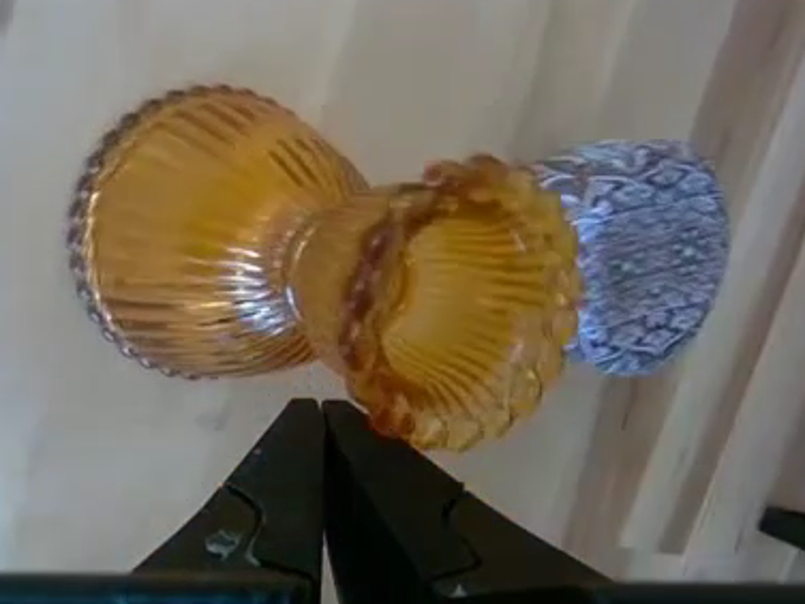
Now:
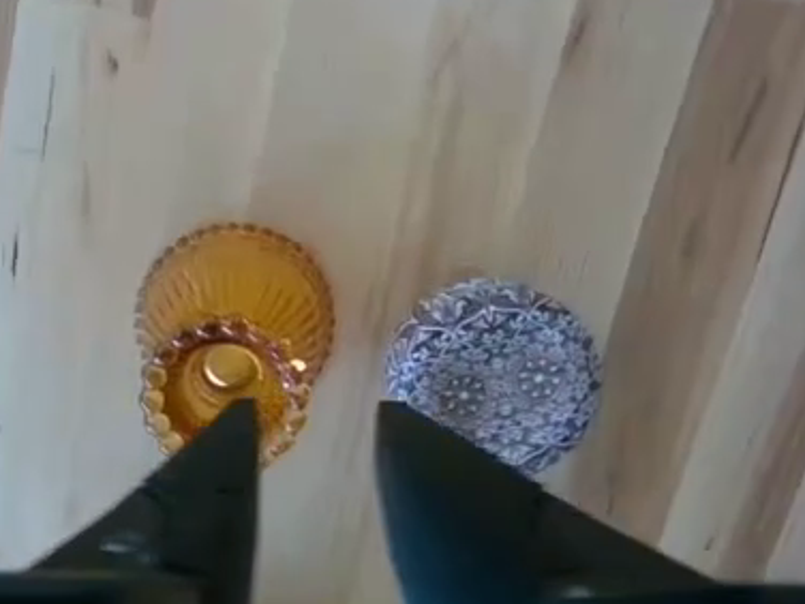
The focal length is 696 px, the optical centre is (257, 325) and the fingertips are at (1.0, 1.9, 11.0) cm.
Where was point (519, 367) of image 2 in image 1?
[675, 237]
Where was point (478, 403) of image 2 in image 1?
[636, 277]
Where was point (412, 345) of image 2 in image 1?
[588, 199]
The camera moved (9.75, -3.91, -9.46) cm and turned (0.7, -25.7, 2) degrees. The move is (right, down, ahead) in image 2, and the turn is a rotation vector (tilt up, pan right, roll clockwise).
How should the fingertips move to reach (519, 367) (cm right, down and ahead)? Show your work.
In image 1: (675, 237)
Lens distortion: small
Corrected for the turn = (675, 237) rotated by (-0.7, 25.7, -2) degrees = (1307, 169)
Disparity in x = 1307 - 519 = 788 px
Pixels from centre = 1307 - 257 = 1050 px
Depth = (focal length * move right - pixels from centre * move ahead) / disparity = (696 * 9.75 - 1050 * (-9.46)) / 788 = (6786 - (-9933)) / 788 = 16719 / 788 = 21.2 cm
Right of the camera = (x - centre x) * depth / focal length = (519 - 257) * 21.2 / 696 = 8.0 cm
Down from the camera = (y - centre y) * depth / focal length = (367 - 325) * 21.2 / 696 = 1.3 cm
Offset = (right, down, depth) - fingertips = (8.0, 1.3, 21.2) - (1.0, 1.9, 11.0) = (7.0, -0.6, 10.2) cm
Would the fingertips close on that exact spot? no
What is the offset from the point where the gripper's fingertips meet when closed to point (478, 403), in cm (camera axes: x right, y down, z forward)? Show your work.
In image 1: (636, 277)
Lens distortion: small
Corrected for the turn = (636, 277) rotated by (-0.7, 25.7, -2) degrees = (1220, 237)
Disparity in x = 1220 - 478 = 742 px
Pixels from centre = 1220 - 257 = 963 px
Depth = (focal length * move right - pixels from centre * move ahead) / disparity = (696 * 9.75 - 963 * (-9.46)) / 742 = (6786 - (-9109.98)) / 742 = 15895.98 / 742 = 21.4 cm
Right of the camera = (x - centre x) * depth / focal length = (478 - 257) * 21.4 / 696 = 6.8 cm
Down from the camera = (y - centre y) * depth / focal length = (403 - 325) * 21.4 / 696 = 2.4 cm
Offset = (right, down, depth) - fingertips = (6.8, 2.4, 21.4) - (1.0, 1.9, 11.0) = (5.8, 0.5, 10.4) cm
Would the fingertips close on that exact spot? no
